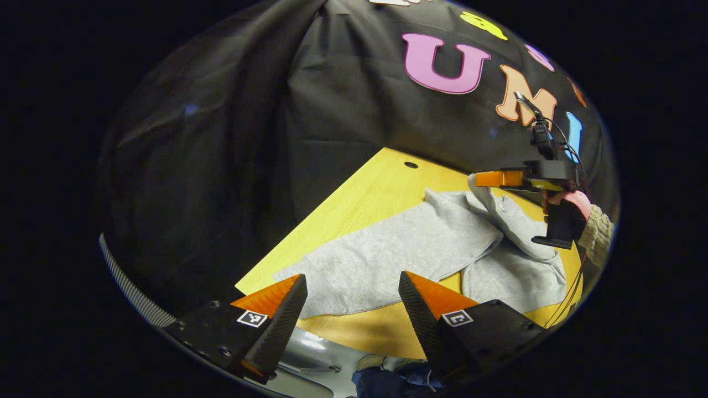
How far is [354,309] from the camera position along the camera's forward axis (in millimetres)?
191

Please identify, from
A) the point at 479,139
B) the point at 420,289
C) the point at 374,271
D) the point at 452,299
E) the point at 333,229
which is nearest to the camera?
the point at 452,299

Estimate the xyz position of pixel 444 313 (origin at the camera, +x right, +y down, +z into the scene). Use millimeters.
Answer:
(52, 72, 72)

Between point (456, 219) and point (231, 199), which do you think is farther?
point (231, 199)

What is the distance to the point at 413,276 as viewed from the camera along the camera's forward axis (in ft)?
0.423

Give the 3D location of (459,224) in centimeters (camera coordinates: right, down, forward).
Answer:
(23.7, 5.6, 34.7)

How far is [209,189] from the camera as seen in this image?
0.377 metres

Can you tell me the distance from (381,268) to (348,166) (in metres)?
0.612

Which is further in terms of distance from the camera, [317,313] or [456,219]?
[456,219]

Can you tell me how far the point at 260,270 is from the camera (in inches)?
8.79

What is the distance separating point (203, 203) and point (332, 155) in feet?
1.804

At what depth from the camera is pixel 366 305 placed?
197 mm

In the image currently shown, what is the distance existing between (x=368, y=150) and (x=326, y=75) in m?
0.416

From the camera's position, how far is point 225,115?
0.337 m

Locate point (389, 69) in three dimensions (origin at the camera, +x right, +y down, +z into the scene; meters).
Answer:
(0.138, -0.592, 0.500)

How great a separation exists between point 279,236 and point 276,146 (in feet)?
1.589

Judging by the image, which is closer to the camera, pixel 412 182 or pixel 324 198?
pixel 412 182

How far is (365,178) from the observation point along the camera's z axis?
1.656 ft

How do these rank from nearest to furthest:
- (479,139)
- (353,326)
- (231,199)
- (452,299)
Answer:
(452,299)
(353,326)
(231,199)
(479,139)

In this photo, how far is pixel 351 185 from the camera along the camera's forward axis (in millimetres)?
466

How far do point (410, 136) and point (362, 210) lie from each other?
0.509m

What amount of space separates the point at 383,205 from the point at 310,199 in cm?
53.5

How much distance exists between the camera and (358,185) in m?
0.469
